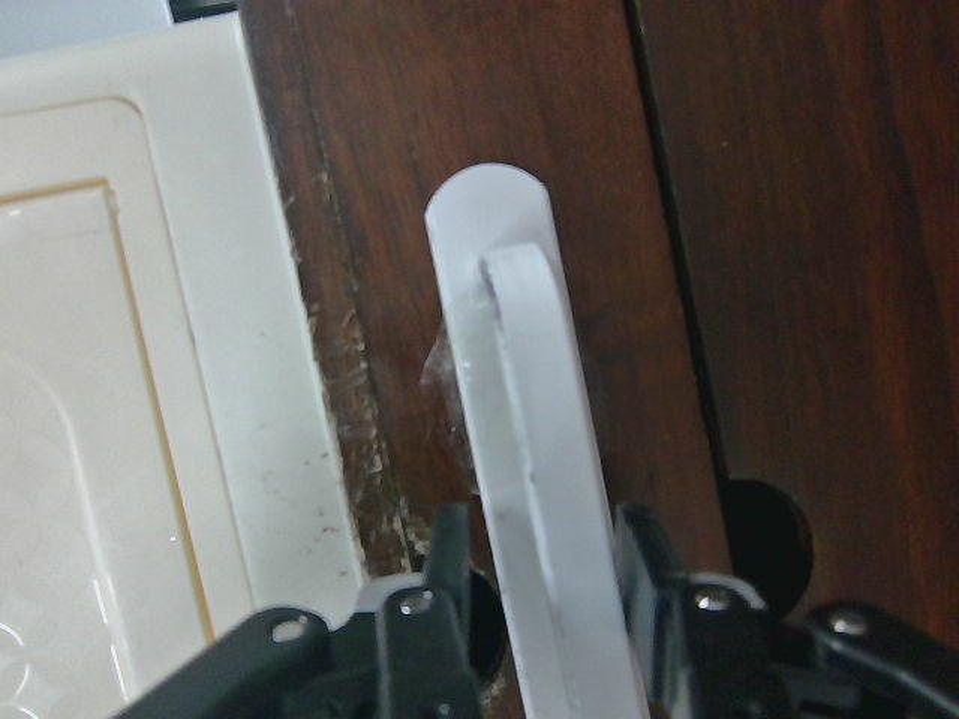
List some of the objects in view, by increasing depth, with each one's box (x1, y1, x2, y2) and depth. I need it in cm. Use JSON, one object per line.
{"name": "white panel", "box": [0, 15, 364, 623], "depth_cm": 16.8}
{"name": "brown wooden cabinet", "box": [241, 0, 959, 646], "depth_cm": 17.3}

